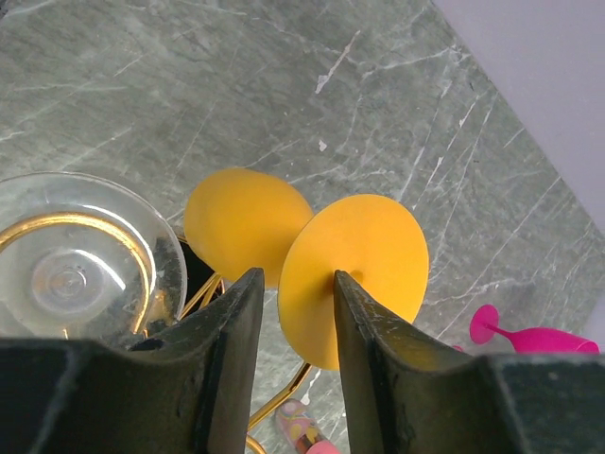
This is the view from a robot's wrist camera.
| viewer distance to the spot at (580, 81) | 19.8 in |
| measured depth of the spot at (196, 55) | 15.5 in |
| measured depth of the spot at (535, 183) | 26.7 in |
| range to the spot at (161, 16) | 14.7 in |
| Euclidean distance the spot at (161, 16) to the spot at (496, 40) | 17.7 in |
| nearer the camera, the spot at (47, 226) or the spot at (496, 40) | the spot at (47, 226) |
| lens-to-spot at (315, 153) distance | 18.6 in |
